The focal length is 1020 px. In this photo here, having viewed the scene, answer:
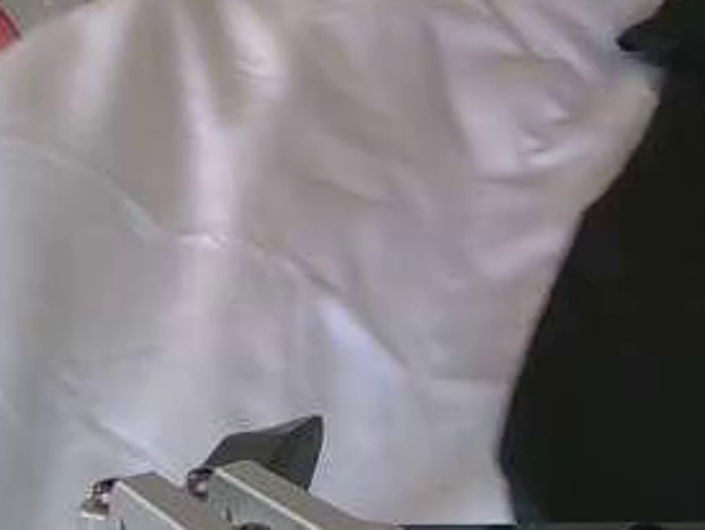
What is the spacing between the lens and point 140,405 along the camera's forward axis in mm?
281

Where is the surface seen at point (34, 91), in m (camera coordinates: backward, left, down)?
(-0.358, 0.106, -0.059)

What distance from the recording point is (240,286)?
317 millimetres

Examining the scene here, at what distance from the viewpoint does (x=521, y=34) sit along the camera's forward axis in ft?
1.630

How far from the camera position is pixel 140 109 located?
363mm

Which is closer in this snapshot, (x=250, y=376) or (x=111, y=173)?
(x=250, y=376)

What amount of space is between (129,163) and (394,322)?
0.330 ft

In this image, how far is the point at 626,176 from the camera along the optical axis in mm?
427

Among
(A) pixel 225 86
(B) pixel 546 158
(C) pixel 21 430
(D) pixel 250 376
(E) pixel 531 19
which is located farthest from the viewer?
(E) pixel 531 19

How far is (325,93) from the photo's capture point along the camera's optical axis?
1.283 ft

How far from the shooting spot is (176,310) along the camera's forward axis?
305 mm

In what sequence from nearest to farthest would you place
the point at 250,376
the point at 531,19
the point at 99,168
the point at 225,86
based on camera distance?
1. the point at 250,376
2. the point at 99,168
3. the point at 225,86
4. the point at 531,19

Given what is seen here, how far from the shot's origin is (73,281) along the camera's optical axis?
0.984ft

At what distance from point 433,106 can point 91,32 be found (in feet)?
0.449

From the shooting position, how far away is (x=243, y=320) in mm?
310

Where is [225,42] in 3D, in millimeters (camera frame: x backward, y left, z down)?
(-413, 50, -90)

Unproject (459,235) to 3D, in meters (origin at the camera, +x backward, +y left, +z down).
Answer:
(-0.381, -0.041, -0.011)

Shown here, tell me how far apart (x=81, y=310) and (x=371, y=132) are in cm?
13.9

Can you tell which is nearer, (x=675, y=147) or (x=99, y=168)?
(x=99, y=168)

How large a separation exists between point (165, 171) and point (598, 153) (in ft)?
0.653

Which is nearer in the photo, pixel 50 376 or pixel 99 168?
pixel 50 376

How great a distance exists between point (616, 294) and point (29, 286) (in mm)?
201

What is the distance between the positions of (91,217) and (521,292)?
15.3 centimetres
